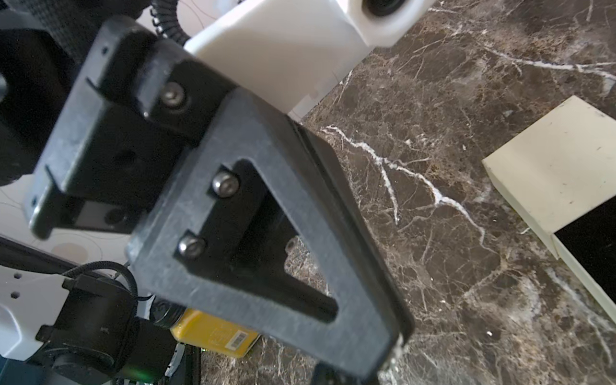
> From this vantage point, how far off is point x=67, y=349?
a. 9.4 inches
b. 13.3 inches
b
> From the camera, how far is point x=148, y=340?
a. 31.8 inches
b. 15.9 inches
b
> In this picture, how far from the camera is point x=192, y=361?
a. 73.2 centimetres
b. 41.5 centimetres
b
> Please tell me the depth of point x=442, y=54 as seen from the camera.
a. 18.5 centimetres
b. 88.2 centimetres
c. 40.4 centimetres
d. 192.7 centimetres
c
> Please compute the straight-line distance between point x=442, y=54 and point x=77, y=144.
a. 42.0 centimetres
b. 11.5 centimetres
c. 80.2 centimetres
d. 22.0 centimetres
a
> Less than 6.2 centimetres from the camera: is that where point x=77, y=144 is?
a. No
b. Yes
a
